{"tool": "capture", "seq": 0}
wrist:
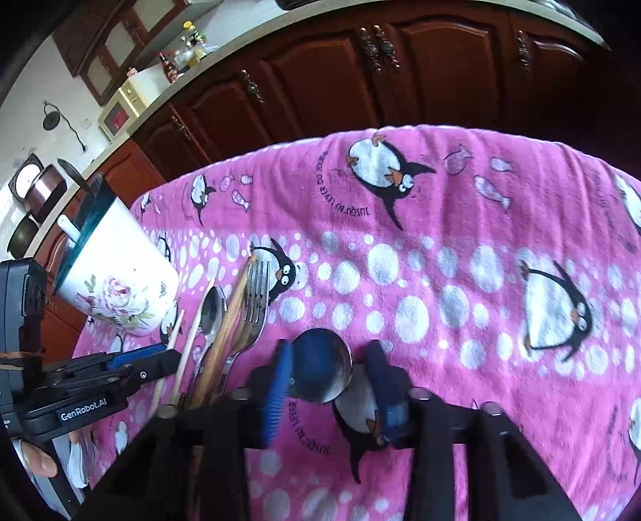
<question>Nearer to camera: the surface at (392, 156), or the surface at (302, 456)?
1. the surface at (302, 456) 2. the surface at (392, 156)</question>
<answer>1. the surface at (302, 456)</answer>
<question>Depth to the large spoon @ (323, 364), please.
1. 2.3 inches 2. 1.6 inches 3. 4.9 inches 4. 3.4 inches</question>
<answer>3. 4.9 inches</answer>
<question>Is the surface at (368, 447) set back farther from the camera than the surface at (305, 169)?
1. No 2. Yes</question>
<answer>1. No</answer>
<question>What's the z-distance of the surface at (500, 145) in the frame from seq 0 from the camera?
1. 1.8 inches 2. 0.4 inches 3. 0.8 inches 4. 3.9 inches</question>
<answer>4. 3.9 inches</answer>
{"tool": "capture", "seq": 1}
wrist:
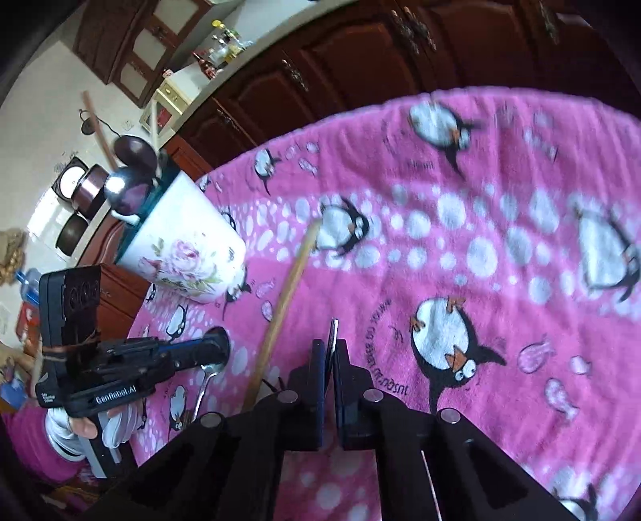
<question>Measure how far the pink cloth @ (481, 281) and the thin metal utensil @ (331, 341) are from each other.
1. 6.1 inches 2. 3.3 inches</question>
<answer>2. 3.3 inches</answer>
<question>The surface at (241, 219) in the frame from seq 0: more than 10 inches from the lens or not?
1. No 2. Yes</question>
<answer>1. No</answer>
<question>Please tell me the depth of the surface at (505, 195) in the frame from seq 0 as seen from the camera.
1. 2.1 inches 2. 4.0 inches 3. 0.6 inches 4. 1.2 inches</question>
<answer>2. 4.0 inches</answer>
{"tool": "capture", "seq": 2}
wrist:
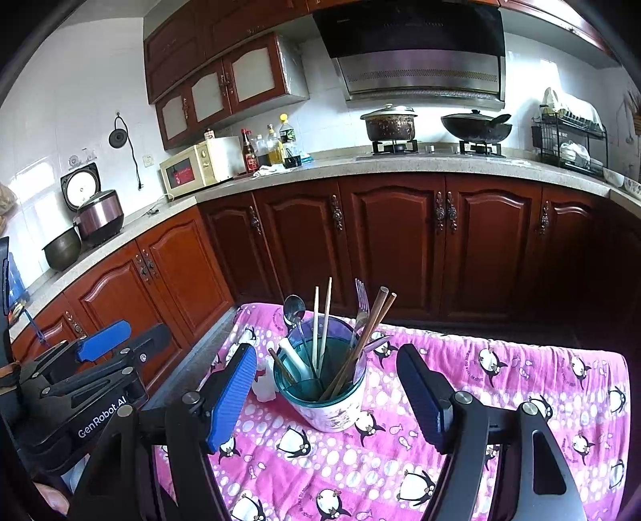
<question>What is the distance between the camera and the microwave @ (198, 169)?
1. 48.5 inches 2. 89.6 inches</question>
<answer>1. 48.5 inches</answer>
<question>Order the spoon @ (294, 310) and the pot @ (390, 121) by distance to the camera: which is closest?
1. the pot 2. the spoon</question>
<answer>2. the spoon</answer>
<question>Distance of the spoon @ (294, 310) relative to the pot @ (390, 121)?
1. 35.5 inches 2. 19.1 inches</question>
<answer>1. 35.5 inches</answer>
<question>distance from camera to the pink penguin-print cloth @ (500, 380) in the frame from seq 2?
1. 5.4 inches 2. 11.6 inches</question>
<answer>2. 11.6 inches</answer>
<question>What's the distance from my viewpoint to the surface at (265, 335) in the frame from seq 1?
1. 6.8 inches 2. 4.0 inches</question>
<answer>1. 6.8 inches</answer>
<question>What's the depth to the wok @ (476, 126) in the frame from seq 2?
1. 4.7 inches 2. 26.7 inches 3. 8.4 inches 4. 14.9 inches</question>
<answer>2. 26.7 inches</answer>
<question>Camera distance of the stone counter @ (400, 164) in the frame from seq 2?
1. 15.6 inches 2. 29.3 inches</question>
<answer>2. 29.3 inches</answer>
